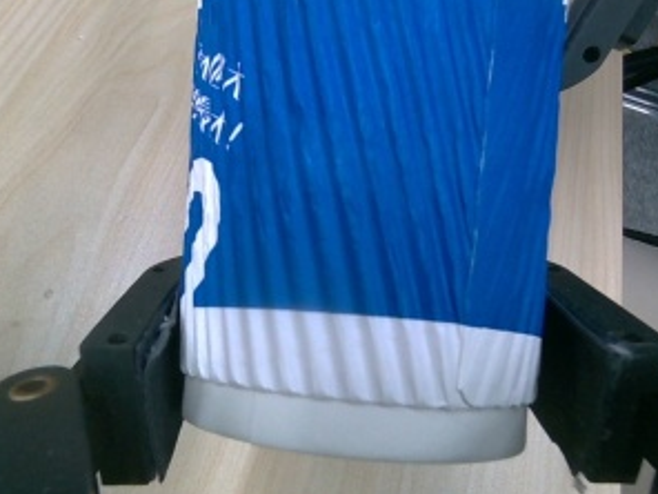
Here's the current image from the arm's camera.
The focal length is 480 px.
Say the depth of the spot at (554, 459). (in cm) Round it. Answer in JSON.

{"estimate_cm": 19}

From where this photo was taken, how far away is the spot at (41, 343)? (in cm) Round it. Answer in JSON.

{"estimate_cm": 17}

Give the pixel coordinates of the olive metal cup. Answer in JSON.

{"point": null}

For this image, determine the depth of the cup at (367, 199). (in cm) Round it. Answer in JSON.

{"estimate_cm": 6}

